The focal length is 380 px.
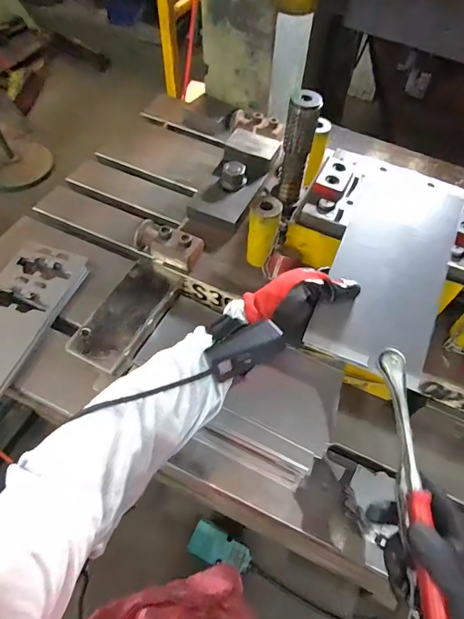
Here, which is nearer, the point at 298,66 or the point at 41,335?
the point at 41,335

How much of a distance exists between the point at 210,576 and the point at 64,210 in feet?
2.708

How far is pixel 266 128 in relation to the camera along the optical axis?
2.274 feet

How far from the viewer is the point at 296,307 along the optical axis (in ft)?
1.225

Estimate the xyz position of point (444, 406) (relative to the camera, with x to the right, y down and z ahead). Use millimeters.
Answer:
(293, 133, 501)

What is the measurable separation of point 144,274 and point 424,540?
0.443 m

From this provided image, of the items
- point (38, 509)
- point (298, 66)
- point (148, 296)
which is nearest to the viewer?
point (38, 509)

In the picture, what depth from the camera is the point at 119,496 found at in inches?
11.59

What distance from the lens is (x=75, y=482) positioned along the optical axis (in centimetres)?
29.2

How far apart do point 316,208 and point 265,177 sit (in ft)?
0.534

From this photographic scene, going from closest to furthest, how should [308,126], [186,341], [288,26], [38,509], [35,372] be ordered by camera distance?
1. [38,509]
2. [186,341]
3. [308,126]
4. [35,372]
5. [288,26]

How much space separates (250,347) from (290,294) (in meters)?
0.075

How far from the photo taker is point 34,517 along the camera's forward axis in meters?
0.268

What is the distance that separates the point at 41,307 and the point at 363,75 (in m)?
2.170

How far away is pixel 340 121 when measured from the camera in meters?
2.236

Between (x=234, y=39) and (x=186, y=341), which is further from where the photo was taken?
(x=234, y=39)

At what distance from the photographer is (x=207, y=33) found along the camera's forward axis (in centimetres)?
89.2

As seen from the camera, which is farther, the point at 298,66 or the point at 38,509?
the point at 298,66

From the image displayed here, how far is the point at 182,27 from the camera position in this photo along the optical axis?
115.9cm

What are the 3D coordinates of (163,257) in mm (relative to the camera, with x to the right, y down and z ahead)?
(-93, -70, 539)

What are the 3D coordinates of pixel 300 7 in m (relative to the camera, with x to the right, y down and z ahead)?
(0.054, -0.232, 0.308)

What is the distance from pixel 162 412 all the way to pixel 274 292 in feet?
0.513

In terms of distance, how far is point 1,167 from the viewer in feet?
7.595
